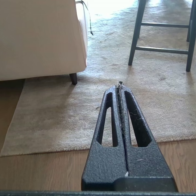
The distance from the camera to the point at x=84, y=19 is 93.5 cm.
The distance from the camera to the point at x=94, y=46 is 135.5 cm.
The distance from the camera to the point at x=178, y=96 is 95.0 cm.
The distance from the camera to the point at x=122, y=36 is 141.9 cm.
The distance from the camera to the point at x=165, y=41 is 131.4 cm.
